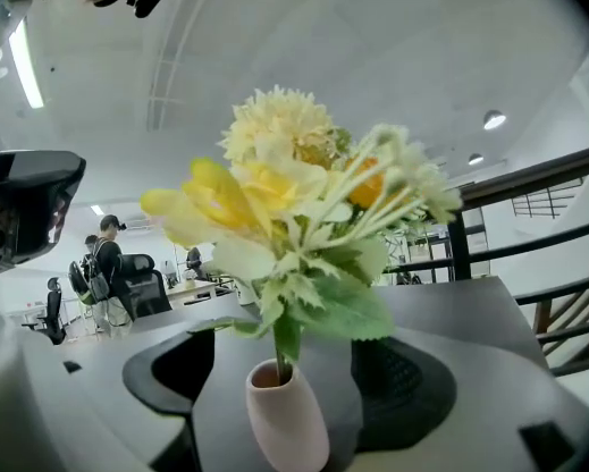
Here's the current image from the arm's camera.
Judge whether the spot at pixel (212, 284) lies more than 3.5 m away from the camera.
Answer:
Nope.
